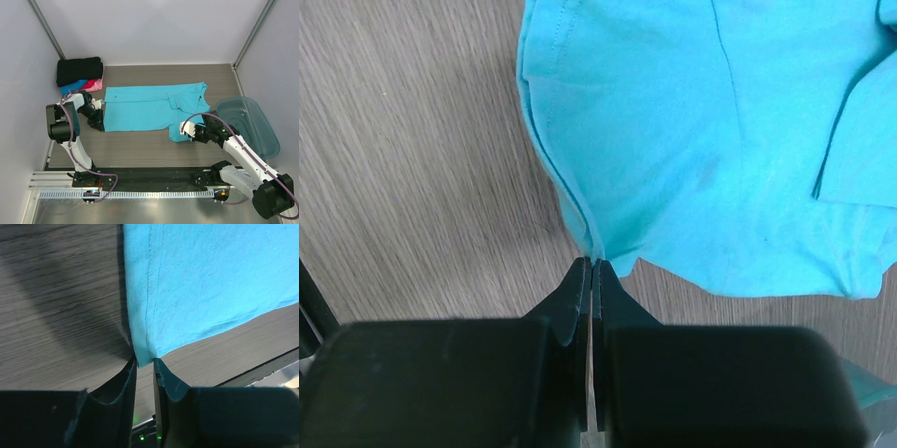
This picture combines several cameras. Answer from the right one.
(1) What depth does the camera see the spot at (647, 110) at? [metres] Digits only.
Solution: 0.195
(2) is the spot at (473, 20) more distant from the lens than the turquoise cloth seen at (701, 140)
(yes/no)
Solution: no
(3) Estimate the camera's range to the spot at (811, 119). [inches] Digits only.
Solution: 8.8
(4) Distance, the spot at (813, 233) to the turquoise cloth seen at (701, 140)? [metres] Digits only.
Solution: 0.116
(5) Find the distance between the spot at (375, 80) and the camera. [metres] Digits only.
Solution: 0.161
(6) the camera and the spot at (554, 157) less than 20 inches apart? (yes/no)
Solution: yes
